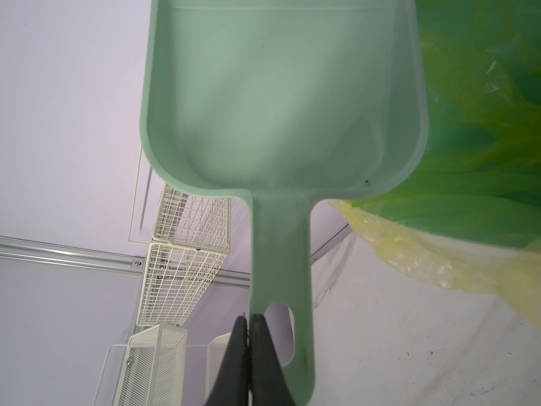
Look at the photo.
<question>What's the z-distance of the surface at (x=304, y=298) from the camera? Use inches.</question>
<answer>approximately 3.6 inches</answer>
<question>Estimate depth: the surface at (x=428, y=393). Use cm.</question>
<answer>approximately 34.2 centimeters</answer>
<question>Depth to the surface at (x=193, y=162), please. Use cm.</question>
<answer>approximately 13.2 centimeters</answer>
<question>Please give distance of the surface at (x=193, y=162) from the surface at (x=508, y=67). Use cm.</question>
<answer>approximately 30.5 centimeters</answer>
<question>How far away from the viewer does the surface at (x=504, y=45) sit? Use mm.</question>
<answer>approximately 224 millimeters</answer>
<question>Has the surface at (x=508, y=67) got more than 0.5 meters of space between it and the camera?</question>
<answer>no</answer>
